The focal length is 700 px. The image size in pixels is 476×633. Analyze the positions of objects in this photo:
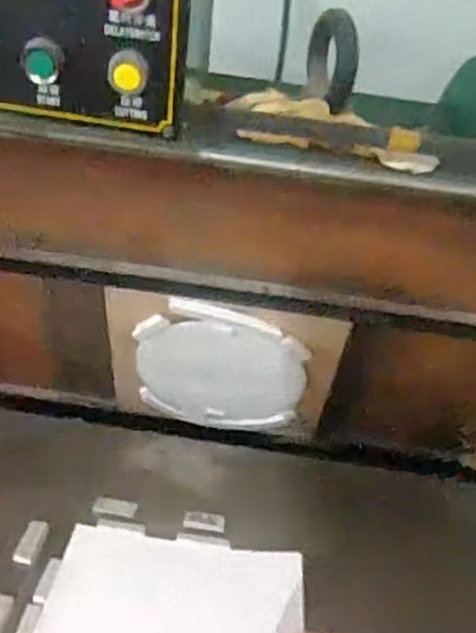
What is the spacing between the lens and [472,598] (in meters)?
0.777

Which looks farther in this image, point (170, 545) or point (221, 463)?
point (221, 463)

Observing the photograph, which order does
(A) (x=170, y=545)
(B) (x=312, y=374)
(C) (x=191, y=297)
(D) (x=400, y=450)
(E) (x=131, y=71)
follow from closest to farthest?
(E) (x=131, y=71), (A) (x=170, y=545), (C) (x=191, y=297), (B) (x=312, y=374), (D) (x=400, y=450)

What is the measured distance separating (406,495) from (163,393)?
388mm

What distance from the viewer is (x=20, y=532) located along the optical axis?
30.75 inches

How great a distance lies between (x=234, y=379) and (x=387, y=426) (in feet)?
0.832

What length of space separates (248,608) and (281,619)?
3.4cm

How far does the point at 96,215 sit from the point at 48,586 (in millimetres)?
421

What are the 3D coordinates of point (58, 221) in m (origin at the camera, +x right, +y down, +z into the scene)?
(-0.219, -0.116, 0.852)

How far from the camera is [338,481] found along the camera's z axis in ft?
2.948

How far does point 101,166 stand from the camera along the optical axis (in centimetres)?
82.4

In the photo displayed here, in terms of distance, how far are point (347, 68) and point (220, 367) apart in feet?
1.468

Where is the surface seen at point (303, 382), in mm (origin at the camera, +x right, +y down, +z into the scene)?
(95, 96, 1026)

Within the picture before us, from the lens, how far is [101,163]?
82.3 cm

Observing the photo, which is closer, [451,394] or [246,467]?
[246,467]

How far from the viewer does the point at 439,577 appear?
0.803 metres

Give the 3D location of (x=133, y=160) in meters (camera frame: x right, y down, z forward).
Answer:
(-0.123, -0.183, 0.820)

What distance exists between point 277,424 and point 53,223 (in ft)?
1.530

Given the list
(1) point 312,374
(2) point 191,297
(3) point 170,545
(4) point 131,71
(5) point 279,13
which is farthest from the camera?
(5) point 279,13

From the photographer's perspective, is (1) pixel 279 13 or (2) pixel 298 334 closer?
(2) pixel 298 334

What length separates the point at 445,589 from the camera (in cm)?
79.6

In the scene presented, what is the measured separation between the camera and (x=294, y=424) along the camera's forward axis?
1092mm

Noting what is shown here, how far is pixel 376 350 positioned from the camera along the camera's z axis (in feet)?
3.469
